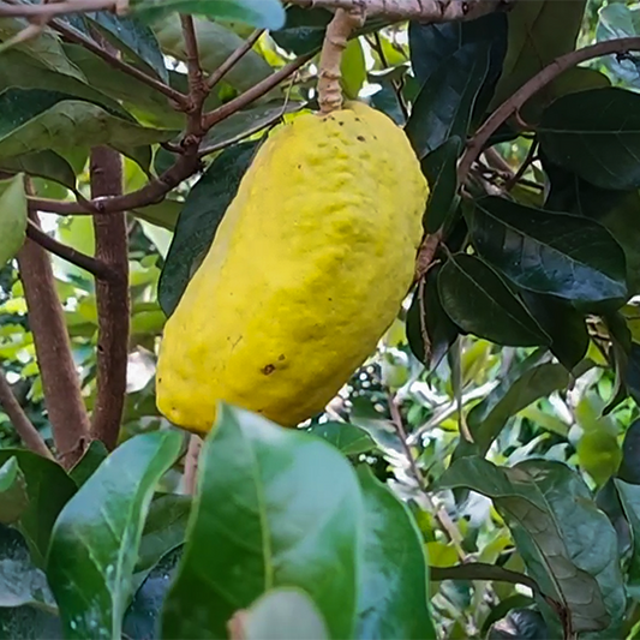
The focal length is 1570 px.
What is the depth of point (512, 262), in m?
0.99
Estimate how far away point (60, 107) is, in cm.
87.8
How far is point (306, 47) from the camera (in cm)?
99.3
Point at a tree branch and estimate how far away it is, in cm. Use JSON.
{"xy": [109, 300], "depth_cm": 118.8}
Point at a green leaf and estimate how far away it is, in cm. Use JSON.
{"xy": [555, 534], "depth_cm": 83.4}
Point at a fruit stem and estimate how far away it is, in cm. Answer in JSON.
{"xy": [335, 57], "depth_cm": 80.4}
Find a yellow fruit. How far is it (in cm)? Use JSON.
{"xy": [298, 271], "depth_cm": 74.1}
